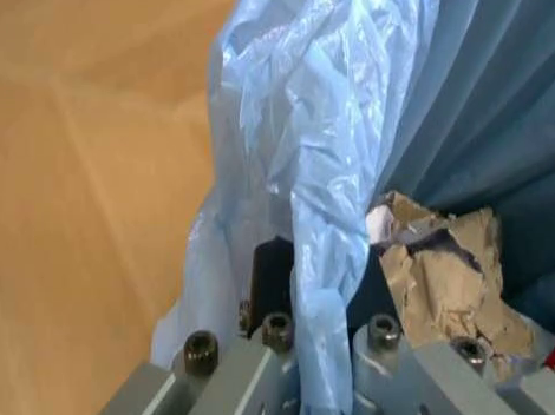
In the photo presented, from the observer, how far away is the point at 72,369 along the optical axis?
1.390 ft

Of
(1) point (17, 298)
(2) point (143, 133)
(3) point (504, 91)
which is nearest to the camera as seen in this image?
(3) point (504, 91)

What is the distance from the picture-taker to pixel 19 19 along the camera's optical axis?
63.5cm

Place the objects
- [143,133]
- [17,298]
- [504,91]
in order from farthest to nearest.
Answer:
[143,133], [17,298], [504,91]

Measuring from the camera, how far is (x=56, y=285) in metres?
0.461

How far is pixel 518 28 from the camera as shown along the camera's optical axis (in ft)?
0.706

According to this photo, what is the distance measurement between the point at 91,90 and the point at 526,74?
1.840ft

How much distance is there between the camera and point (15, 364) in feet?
1.389

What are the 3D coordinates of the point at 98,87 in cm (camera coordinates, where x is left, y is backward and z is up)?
(27.0, -58.4, 13.5)

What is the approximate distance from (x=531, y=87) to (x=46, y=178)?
1.800 ft

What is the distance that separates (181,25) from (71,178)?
0.852 ft

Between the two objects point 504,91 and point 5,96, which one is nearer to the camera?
point 504,91

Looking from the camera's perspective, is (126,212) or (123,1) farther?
(123,1)

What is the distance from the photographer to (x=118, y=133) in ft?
1.807

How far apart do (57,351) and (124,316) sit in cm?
7.8

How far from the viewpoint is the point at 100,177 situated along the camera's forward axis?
1.712 ft

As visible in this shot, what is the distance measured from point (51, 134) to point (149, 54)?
6.75 inches

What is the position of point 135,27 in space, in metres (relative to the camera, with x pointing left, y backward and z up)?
(0.233, -0.635, 0.220)

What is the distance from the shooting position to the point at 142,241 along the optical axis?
48.8 centimetres

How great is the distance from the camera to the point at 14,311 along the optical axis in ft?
1.463

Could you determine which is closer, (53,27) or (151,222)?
(151,222)

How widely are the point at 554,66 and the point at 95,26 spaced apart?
25.11 inches

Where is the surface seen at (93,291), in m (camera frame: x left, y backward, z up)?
(0.223, -0.460, -0.077)
